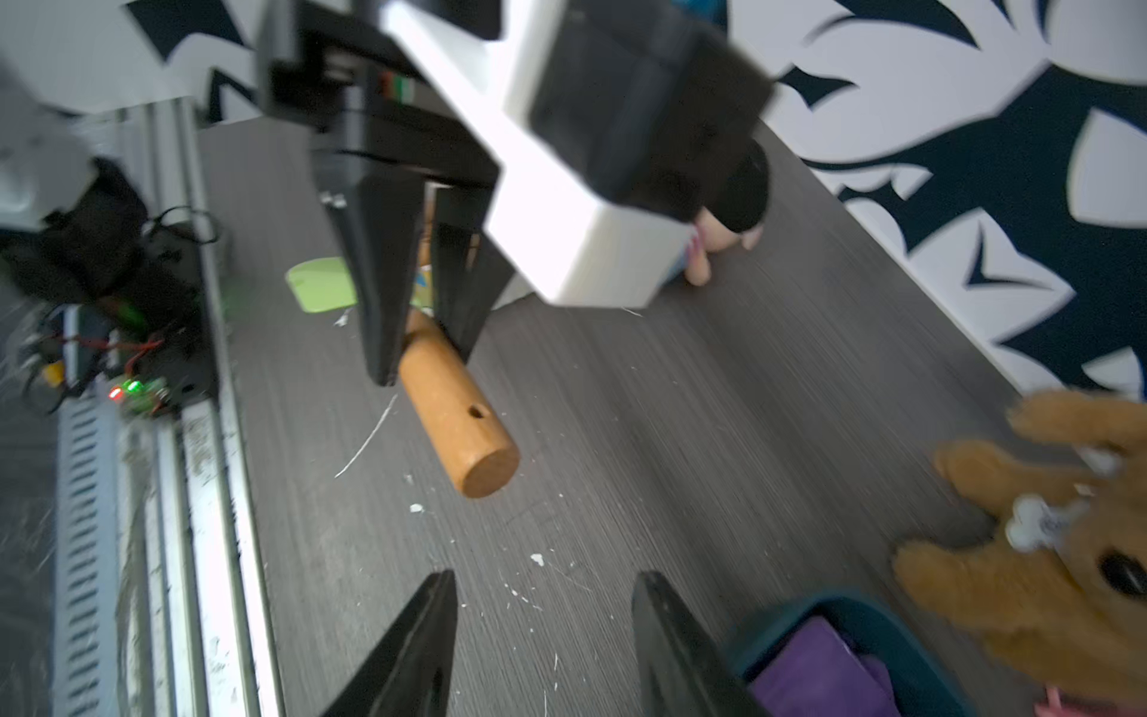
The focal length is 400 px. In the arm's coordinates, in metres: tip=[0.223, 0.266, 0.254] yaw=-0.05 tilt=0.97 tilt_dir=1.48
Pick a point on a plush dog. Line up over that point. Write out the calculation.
Plush dog: pixel (1021, 588)
Spot straight below the gripper: (537, 598)
Gap right in the image ≈ 0.331 m
Gap up in the image ≈ 0.009 m
Image right, in the arm's axes = (cos(yaw), sin(yaw)) = (cos(-0.05), sin(-0.05)) = (0.999, -0.050)
Image up, in the arm's axes = (-sin(yaw), cos(yaw)) = (0.050, 0.999)
Move = gap right × image right + gap up × image up = 0.331 × (0.999, -0.050) + 0.009 × (0.050, 0.999) = (0.331, -0.008) m
New position = tip + move = (0.223, 0.266) + (0.331, -0.008) = (0.554, 0.258) m
Length of the move = √(0.331² + (-0.008)²) = 0.331 m
Lined up before moving (within 0.02 m)? 0.331 ≥ 0.02, so no
